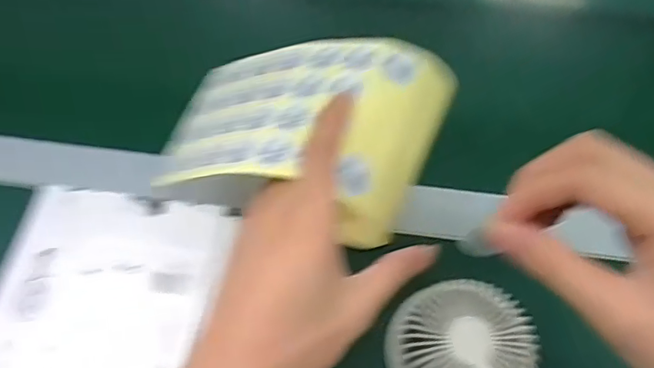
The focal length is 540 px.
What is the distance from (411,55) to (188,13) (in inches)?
29.69

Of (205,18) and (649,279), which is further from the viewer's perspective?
(205,18)

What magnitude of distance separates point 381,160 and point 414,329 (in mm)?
112

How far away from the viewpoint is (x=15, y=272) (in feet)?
1.173

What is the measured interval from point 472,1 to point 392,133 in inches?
26.71

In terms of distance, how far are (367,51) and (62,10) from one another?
0.708 metres

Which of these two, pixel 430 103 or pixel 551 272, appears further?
pixel 430 103

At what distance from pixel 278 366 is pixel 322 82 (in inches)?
6.66

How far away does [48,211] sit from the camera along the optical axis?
38.0cm

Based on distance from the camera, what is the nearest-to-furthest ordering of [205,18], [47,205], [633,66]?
[47,205], [633,66], [205,18]

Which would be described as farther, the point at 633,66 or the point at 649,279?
the point at 633,66

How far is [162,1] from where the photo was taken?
3.133 feet

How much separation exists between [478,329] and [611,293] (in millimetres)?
117

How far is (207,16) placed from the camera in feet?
3.285

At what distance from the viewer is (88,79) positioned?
2.923 ft

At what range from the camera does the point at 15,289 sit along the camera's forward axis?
350mm

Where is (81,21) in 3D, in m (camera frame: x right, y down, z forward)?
(-0.398, -0.263, 0.872)

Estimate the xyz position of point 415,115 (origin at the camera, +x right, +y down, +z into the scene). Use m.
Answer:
(0.055, -0.043, 0.333)

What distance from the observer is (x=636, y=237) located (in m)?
0.215

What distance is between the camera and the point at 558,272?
0.233m

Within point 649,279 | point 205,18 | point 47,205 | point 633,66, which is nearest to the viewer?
point 649,279

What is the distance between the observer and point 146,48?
94.6 centimetres

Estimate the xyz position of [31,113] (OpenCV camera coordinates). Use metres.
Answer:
(-0.457, -0.109, 0.831)
